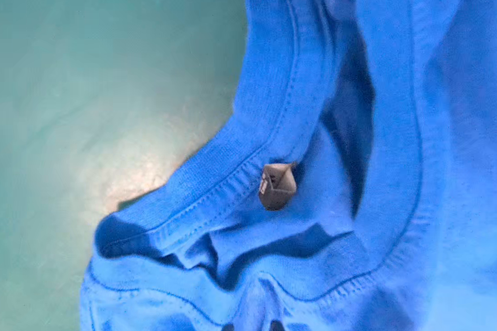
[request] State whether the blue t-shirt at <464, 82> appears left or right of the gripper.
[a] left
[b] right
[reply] b
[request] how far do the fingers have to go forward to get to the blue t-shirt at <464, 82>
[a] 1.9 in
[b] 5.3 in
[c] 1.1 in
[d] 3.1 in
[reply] c
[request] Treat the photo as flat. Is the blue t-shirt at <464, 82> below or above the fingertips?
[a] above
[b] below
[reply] a
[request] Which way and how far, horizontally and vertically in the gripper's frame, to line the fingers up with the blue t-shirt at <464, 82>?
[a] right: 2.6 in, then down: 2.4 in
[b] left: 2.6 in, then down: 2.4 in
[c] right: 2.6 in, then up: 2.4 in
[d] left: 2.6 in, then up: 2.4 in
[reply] c
